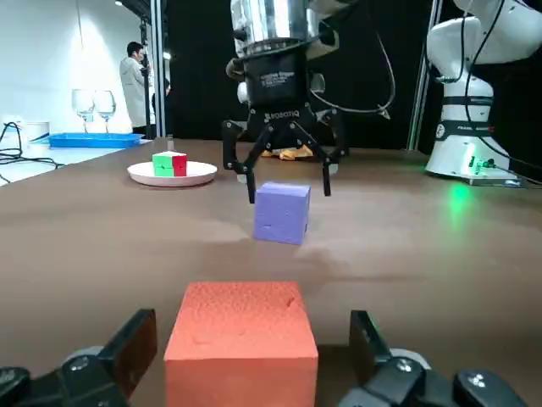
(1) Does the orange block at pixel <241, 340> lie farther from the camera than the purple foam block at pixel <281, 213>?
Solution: no
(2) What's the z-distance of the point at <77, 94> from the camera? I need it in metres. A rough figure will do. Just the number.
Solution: 1.26
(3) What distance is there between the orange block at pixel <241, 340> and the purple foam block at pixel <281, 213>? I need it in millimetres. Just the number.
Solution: 259
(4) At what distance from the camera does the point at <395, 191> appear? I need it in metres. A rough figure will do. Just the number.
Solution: 0.71
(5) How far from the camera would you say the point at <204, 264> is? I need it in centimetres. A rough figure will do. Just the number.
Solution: 34
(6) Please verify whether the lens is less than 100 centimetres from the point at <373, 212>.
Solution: yes
